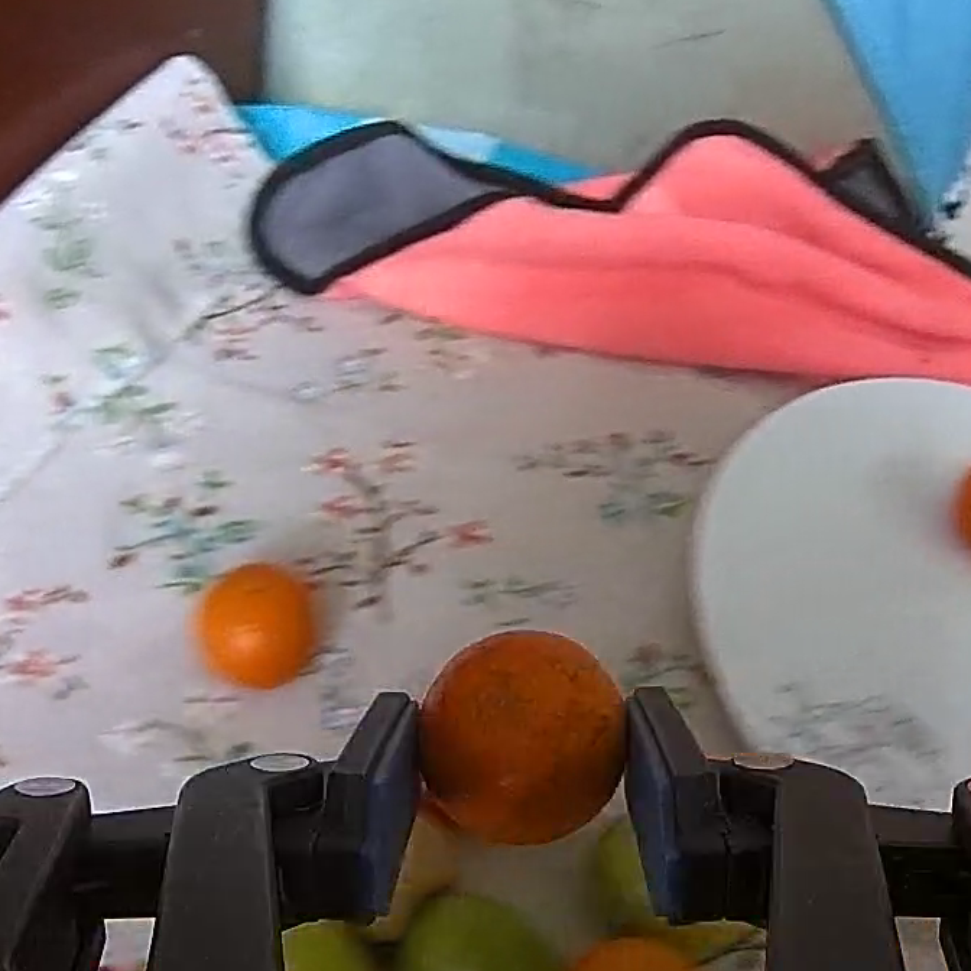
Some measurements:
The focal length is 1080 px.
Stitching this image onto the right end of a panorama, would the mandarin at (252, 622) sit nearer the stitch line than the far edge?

Yes

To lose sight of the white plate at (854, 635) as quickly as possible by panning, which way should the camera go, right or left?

Left

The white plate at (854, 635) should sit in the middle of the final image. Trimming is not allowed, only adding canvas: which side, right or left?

Right

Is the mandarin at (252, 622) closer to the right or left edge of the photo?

Left

